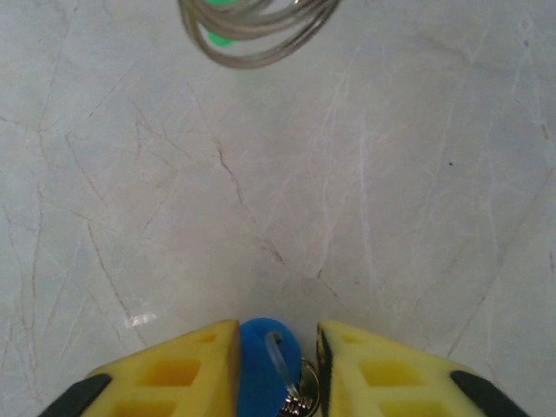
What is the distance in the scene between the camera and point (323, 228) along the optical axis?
0.105 meters

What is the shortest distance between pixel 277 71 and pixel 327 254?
0.069 m

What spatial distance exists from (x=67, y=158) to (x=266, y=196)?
0.080 metres

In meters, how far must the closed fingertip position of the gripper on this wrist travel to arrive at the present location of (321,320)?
0.013

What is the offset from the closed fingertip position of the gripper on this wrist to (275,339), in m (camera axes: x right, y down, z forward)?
(-0.001, 0.000, 0.000)

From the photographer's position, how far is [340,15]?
12.7 centimetres

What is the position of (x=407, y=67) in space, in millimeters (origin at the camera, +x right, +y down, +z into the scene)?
(45, -49, 116)

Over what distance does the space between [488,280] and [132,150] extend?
12.3cm

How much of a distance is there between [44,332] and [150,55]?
0.109 m

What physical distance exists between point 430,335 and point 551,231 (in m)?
0.044

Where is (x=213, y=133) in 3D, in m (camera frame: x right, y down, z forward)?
(-0.022, -0.027, 0.121)

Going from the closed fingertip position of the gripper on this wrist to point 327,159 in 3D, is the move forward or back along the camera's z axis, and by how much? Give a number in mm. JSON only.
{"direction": "forward", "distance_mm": 18}

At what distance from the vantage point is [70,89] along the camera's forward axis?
5.51 inches

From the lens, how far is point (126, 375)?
0.208 feet

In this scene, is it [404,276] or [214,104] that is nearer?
[404,276]

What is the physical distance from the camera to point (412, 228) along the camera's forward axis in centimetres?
10.0

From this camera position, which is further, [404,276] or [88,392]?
[404,276]

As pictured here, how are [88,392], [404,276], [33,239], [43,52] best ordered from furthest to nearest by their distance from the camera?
[43,52] > [33,239] > [404,276] > [88,392]

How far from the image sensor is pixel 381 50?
4.70 inches

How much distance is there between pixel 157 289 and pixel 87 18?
0.127 m

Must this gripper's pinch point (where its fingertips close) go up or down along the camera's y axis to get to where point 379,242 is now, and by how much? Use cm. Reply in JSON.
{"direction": "up", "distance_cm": 2.5}

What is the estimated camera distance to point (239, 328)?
87mm

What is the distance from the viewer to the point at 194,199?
0.378ft

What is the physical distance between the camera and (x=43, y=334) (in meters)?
0.111

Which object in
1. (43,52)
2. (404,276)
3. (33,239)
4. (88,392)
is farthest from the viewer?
(43,52)

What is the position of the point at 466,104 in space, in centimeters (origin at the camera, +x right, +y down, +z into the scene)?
(6.2, -3.3, 10.8)

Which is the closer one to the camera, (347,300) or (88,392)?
(88,392)
